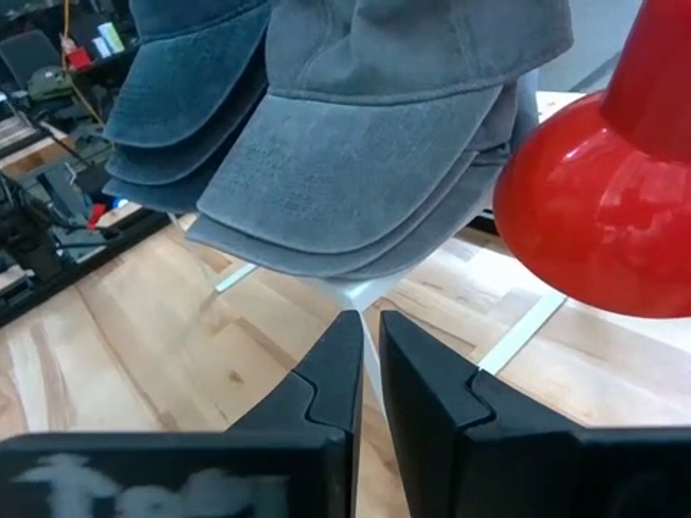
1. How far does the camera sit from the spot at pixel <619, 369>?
Maybe 33.3 centimeters.
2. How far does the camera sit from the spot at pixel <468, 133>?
Maybe 23.9 centimeters.
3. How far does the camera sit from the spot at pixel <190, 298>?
Maybe 55.9 centimeters.
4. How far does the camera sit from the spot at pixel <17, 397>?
Maybe 50.1 centimeters.
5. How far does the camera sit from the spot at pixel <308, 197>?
Maybe 22.6 centimeters.
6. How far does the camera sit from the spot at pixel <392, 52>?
Maybe 23.0 centimeters.
